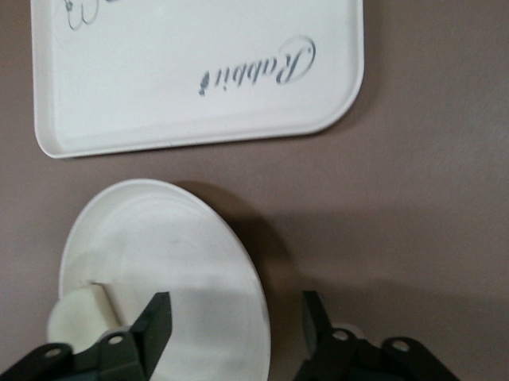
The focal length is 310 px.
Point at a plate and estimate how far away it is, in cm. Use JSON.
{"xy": [167, 261], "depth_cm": 23.3}
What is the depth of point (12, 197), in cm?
33.7
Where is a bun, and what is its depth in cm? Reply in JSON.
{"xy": [75, 317], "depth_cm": 25.1}
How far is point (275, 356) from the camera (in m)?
0.20
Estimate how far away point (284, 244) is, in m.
0.20
